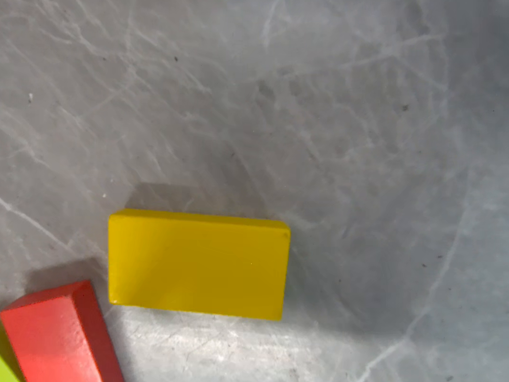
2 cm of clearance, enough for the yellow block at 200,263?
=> No.
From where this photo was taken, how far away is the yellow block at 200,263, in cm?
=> Depth: 10.7 cm.
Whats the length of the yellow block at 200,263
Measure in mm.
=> Looks like 59 mm.
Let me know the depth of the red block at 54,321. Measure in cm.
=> About 11.5 cm.
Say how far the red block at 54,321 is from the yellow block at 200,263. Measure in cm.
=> Straight line: 5.7 cm.
